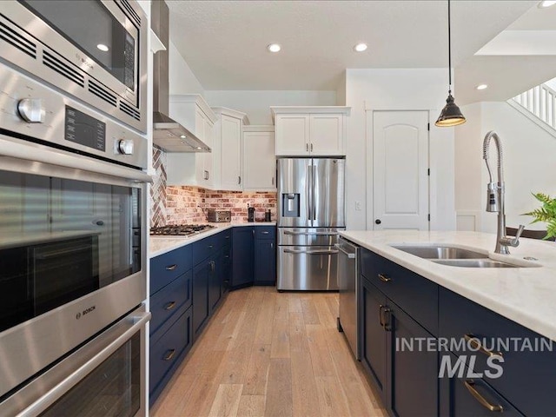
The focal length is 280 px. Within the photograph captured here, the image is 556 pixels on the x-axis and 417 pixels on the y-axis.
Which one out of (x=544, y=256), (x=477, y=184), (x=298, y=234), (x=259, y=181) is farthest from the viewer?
(x=477, y=184)

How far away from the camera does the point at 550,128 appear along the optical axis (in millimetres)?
4887

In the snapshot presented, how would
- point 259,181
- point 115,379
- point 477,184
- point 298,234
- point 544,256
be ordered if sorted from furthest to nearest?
point 477,184 → point 259,181 → point 298,234 → point 544,256 → point 115,379

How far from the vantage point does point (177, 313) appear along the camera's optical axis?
1.76m

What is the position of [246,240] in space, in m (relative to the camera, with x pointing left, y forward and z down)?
(0.44, 3.80, 0.44)

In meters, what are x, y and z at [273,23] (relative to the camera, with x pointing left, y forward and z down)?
(0.05, 2.73, -1.83)

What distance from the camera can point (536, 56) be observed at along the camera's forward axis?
3396 mm

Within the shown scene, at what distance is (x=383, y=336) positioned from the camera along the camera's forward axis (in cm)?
141

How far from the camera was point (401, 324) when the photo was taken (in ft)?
3.92

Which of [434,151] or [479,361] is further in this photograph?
[434,151]

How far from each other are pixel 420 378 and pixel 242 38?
3.29m

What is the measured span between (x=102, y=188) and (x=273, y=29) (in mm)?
2688

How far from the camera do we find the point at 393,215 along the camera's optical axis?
369 cm

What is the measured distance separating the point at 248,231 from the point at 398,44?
9.47 ft

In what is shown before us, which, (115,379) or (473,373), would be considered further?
(115,379)

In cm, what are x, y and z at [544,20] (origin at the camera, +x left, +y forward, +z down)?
(-301, 312, -212)

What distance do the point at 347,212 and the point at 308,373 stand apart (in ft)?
7.45

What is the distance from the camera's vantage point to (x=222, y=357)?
2.04 meters

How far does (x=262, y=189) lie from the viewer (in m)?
4.26

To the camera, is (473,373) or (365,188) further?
(365,188)

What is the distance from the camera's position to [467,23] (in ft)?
9.05

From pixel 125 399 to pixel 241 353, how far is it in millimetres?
1192

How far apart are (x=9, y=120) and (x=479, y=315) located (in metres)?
1.18
